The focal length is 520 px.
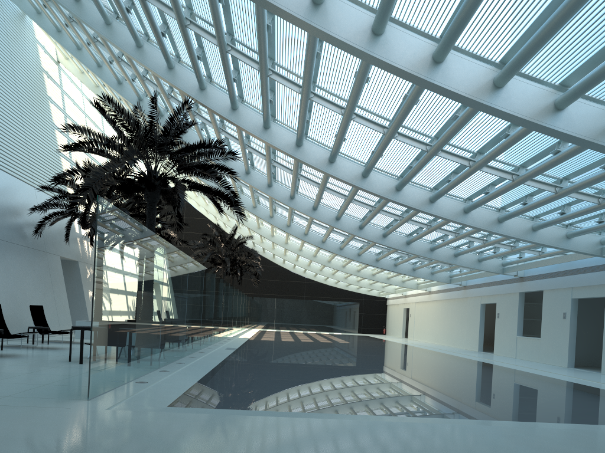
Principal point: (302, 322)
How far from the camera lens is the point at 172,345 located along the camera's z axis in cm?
1188

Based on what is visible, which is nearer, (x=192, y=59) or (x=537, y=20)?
(x=537, y=20)

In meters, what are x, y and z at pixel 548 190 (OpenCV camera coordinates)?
(5.17, -2.77, 10.83)

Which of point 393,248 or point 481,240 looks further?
point 393,248

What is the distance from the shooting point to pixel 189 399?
7.35m

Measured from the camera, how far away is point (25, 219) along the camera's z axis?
18615mm

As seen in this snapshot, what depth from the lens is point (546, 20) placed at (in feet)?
21.0

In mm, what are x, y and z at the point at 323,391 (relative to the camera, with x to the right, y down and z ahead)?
(358, 1192, 8787)

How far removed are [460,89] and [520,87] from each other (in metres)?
0.89

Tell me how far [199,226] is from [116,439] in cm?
4088

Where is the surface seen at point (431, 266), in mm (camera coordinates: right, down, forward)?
(6488, -2826, 26007)

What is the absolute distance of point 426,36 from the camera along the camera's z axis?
755 centimetres

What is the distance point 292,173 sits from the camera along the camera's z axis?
54.4 feet

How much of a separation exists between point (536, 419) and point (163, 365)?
731 cm

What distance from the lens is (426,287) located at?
3026cm

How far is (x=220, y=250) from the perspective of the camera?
105ft

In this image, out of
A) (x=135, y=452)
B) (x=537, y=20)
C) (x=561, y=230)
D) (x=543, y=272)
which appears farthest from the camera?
(x=543, y=272)

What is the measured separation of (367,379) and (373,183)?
5572 millimetres

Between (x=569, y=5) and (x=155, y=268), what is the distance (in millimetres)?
7499

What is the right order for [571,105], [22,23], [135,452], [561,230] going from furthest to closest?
[22,23], [561,230], [571,105], [135,452]

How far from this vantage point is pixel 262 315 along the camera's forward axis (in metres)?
43.0

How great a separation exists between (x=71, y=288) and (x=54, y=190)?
20.1 ft

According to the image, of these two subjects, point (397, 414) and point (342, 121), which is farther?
point (342, 121)
